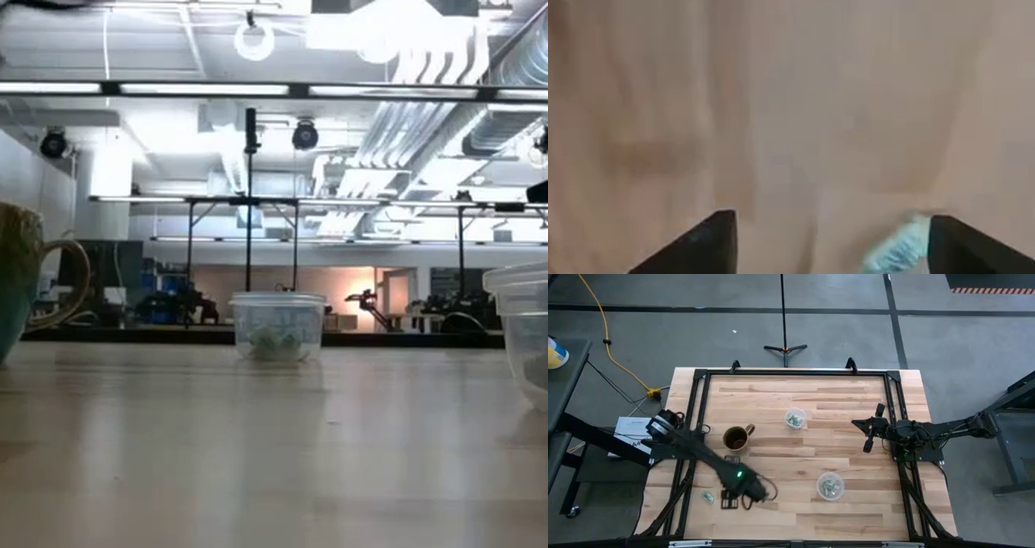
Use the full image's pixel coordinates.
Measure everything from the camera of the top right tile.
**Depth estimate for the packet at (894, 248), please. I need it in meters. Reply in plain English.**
The estimated depth of the packet at (894, 248) from the camera is 0.237 m.

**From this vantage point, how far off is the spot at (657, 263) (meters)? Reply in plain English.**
The z-distance from the camera to the spot at (657, 263) is 0.080 m.

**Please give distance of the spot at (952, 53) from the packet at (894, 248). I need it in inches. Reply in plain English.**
The direct distance between the spot at (952, 53) and the packet at (894, 248) works out to 4.0 in.

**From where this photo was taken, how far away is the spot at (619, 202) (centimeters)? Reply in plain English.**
The spot at (619, 202) appears at a camera distance of 22.2 cm.

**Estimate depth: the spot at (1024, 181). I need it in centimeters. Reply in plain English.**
The distance from the camera to the spot at (1024, 181) is 21.4 cm.

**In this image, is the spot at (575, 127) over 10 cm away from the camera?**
yes

